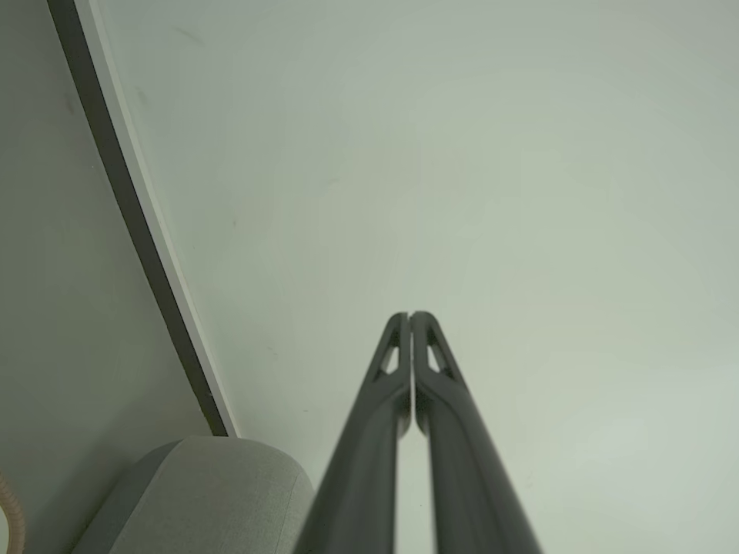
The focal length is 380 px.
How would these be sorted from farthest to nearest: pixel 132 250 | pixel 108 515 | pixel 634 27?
1. pixel 132 250
2. pixel 108 515
3. pixel 634 27

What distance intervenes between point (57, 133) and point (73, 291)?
0.761 feet

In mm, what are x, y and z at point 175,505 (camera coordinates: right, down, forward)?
(-302, 356, 584)

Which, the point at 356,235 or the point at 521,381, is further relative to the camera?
the point at 521,381

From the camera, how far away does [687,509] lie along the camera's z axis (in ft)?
3.148

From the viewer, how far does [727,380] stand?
735 mm

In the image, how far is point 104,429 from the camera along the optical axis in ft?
2.120

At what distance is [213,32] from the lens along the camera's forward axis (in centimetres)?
55.2

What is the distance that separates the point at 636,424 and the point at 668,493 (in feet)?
1.126

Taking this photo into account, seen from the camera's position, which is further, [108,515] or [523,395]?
[523,395]

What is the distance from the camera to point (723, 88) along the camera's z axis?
497 mm

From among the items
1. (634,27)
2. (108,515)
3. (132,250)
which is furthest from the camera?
(132,250)

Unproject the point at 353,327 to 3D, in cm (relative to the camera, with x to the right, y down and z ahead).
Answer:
(-3.1, 10.3, 77.2)

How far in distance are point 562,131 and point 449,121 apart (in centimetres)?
17.5

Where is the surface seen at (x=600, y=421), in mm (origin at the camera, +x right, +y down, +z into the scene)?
(549, 344, 828)

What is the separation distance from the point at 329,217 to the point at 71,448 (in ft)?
1.768

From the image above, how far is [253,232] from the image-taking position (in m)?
0.695

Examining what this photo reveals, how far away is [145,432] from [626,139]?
3.275 ft

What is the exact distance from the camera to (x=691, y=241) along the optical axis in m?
0.607

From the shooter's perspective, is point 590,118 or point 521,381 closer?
point 590,118

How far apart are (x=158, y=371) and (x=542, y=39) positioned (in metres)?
0.897

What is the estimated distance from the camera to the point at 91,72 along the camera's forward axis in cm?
58.9

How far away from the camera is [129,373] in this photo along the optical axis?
0.709 metres
